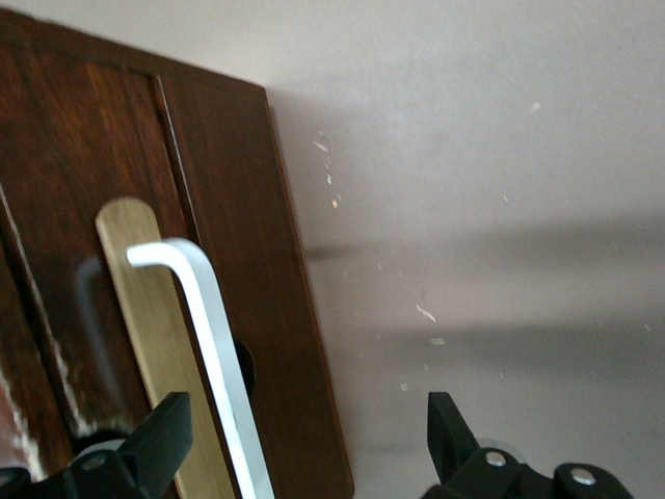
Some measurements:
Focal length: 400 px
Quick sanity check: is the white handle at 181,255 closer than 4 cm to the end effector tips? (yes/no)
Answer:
no
